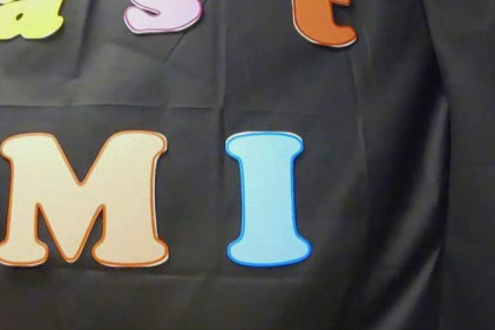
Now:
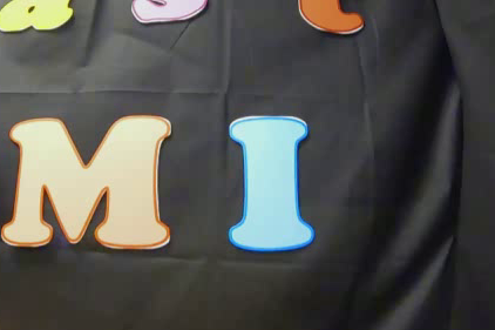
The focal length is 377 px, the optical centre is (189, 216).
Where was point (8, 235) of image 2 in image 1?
[2, 255]
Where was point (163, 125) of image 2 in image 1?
[159, 140]
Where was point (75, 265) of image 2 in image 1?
[72, 284]
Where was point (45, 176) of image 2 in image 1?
[38, 194]
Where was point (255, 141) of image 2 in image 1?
[251, 157]
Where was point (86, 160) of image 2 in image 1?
[80, 177]
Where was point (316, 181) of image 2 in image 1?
[311, 196]
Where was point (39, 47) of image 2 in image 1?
[28, 57]
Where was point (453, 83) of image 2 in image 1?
[441, 97]
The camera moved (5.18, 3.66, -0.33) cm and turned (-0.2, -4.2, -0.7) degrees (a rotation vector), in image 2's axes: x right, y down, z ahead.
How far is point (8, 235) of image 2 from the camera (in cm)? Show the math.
Same point in image 1: (2, 255)
Lens distortion: too large to triangulate
Depth ~ 76.1 cm
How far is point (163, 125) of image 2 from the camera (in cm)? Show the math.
Same point in image 1: (159, 140)
Lens distortion: too large to triangulate
Depth ~ 79.1 cm
